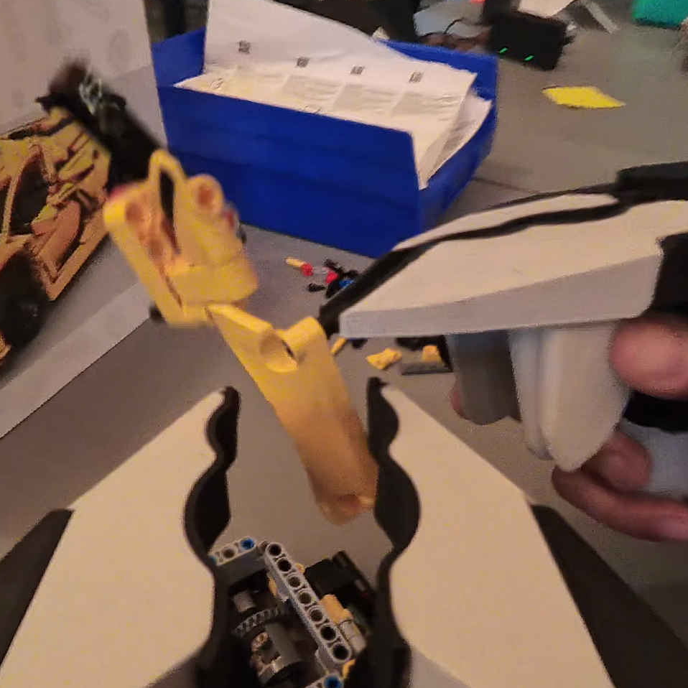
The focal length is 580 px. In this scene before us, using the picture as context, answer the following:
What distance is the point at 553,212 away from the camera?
16.2 cm

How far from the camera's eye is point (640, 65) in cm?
98.9

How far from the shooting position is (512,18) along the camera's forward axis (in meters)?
0.971

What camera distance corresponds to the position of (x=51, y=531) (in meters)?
0.082

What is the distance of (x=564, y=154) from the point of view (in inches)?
26.99

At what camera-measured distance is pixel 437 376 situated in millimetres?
375

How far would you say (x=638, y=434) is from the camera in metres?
0.185

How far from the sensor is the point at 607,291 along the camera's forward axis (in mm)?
124
